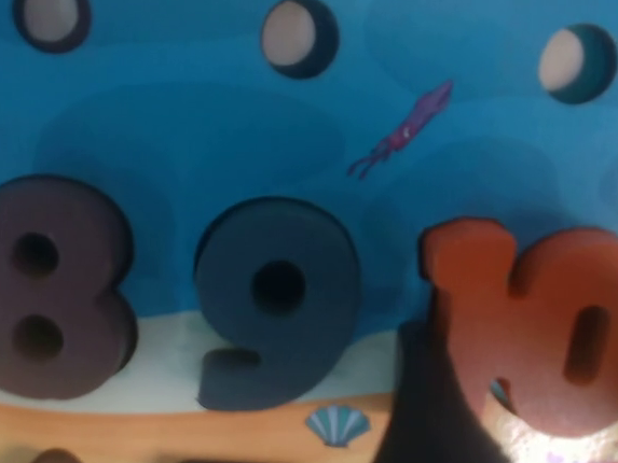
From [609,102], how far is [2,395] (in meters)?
0.127

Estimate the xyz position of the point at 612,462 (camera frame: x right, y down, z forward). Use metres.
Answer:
(0.062, 0.048, 0.135)

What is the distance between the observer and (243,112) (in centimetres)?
11.5

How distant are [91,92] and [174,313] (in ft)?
0.142

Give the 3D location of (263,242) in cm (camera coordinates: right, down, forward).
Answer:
(-0.8, 0.2, 11.5)

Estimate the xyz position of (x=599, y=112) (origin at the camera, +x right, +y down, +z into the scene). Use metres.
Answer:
(0.051, -0.021, 0.116)

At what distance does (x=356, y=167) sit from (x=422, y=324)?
0.031m

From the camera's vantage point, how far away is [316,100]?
11.4 cm

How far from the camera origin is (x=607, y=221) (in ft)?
0.396

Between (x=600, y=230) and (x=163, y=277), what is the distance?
8.0 cm

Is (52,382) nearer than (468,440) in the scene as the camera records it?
No

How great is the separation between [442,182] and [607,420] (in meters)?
0.055

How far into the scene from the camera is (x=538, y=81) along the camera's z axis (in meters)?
0.115

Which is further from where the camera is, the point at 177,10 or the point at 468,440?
the point at 177,10

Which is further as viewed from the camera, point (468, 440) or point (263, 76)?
point (263, 76)

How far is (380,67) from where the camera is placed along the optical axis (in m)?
0.114

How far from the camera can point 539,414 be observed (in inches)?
4.87

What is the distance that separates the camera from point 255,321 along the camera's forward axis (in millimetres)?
119

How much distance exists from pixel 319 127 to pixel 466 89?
0.026m

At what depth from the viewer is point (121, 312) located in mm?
120

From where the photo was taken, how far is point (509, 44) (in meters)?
0.113
